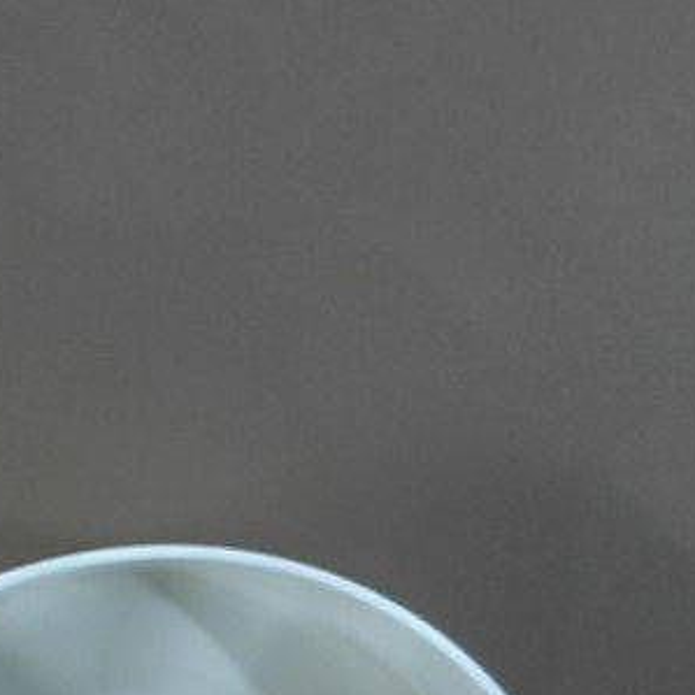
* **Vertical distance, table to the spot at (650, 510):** 0.0 cm
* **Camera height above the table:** 18.2 cm
